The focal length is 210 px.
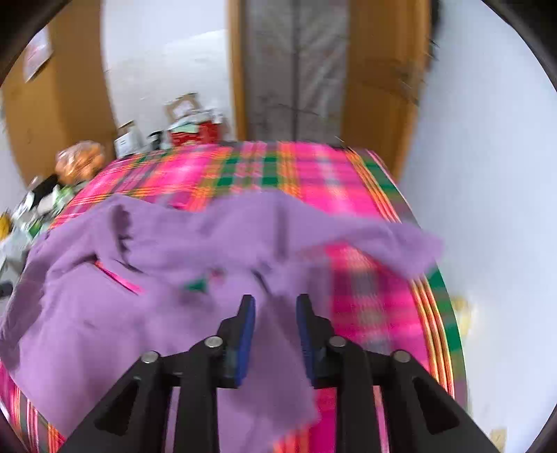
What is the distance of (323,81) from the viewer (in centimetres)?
131.6

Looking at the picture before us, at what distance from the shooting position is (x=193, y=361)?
0.211 feet

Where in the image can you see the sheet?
(313,171)

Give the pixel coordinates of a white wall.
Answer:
(487, 174)

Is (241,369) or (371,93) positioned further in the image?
(371,93)

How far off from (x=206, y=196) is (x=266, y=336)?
24.5 centimetres

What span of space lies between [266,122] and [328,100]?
1.824 feet

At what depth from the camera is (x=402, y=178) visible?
1107 mm

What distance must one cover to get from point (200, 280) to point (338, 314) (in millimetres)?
145

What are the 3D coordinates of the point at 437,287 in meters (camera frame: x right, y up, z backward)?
(0.193, -0.051, -0.200)

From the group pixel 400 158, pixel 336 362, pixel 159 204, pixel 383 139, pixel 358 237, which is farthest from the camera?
pixel 383 139

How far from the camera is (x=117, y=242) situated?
21.8 centimetres

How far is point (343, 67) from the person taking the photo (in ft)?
3.946

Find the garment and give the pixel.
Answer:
[174, 244]

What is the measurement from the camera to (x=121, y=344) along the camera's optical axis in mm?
152

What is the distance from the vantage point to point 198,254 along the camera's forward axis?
0.191 m

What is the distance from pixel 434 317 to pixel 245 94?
5.778ft

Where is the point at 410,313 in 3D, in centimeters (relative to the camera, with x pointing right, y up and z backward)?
(13.9, -7.2, -18.2)

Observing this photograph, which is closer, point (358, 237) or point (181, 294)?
point (181, 294)

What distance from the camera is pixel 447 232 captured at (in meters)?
0.753
